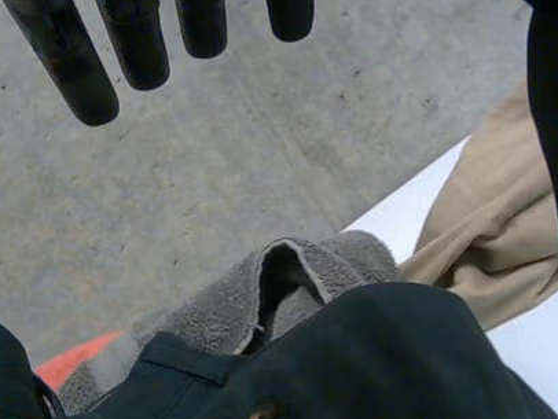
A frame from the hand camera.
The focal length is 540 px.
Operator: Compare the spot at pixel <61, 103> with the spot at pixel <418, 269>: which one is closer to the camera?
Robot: The spot at pixel <418, 269>
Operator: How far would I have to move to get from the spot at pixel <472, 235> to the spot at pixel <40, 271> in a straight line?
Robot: 50.1 cm
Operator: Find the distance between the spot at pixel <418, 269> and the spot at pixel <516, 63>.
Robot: 56.3 cm
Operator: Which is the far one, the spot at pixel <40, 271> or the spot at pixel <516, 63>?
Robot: The spot at pixel <516, 63>
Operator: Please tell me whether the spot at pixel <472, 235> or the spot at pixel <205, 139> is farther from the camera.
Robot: The spot at pixel <205, 139>
